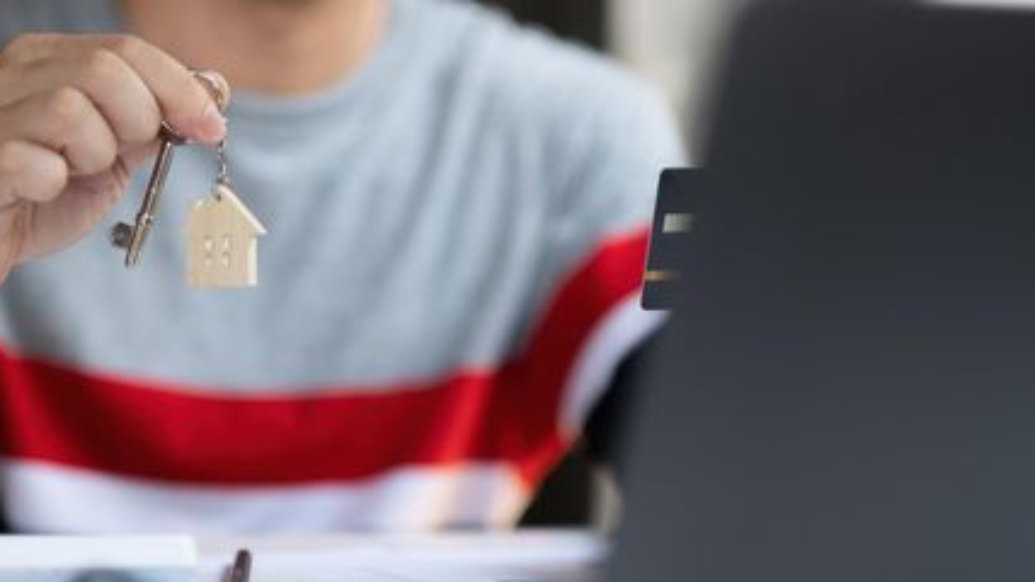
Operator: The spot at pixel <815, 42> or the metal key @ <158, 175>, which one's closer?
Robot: The spot at pixel <815, 42>.
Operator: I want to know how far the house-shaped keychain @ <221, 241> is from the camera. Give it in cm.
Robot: 134.1 cm.
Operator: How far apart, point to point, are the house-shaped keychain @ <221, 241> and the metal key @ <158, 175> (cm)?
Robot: 4.1 cm.
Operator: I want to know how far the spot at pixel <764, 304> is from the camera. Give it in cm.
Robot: 89.5 cm.
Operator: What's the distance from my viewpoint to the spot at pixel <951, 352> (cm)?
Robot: 91.6 cm.
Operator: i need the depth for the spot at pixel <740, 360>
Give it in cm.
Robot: 89.5 cm.
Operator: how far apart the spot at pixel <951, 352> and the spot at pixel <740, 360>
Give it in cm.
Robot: 7.0 cm.
